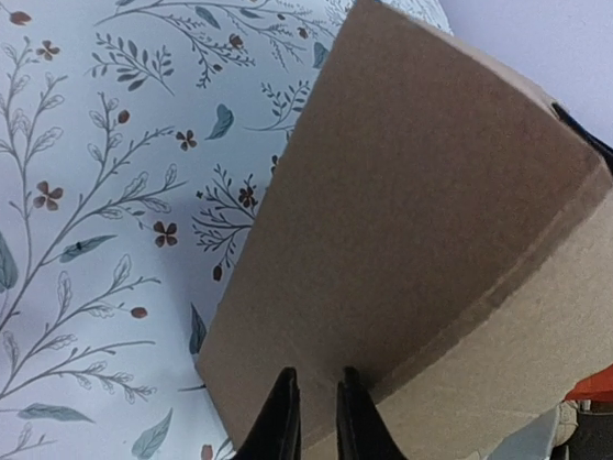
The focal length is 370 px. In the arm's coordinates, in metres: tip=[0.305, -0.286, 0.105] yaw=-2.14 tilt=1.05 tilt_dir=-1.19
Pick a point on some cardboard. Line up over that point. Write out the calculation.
Cardboard: at (445, 245)
Where the gripper would land: (319, 384)
Offset right in the picture ≈ -0.006 m (measured in the arm's xy plane; from this camera angle, the point appears right of the landing spot)
Offset up in the picture ≈ 0.032 m
Picture right, in the arm's axes = (cos(yaw), sin(yaw)) = (cos(-2.14), sin(-2.14)) = (-0.539, -0.842)
Picture up, in the arm's axes = (-sin(yaw), cos(yaw)) = (0.842, -0.539)
Move = offset right × picture right + offset up × picture up = -0.006 × (-0.539, -0.842) + 0.032 × (0.842, -0.539) = (0.030, -0.012) m
New position = tip + move = (0.305, -0.286) + (0.030, -0.012) = (0.335, -0.298) m
Distance to move = √(0.030² + (-0.012)²) = 0.032 m
Already lined up (within 0.02 m)? 0.032 ≥ 0.02, so no
